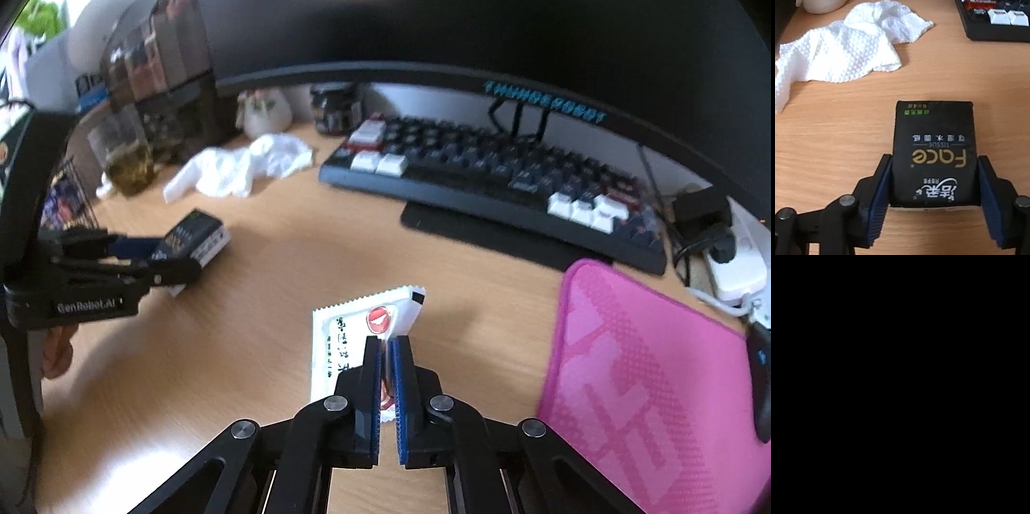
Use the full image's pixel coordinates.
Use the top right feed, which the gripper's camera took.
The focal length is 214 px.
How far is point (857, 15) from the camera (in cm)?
19.3
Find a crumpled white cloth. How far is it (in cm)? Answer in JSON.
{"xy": [844, 48], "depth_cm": 16.1}
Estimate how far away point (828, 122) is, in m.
0.149
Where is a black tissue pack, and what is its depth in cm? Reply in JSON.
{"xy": [934, 141], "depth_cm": 11.2}
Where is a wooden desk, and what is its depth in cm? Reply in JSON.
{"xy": [830, 163], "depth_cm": 13.1}
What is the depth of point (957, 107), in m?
0.124
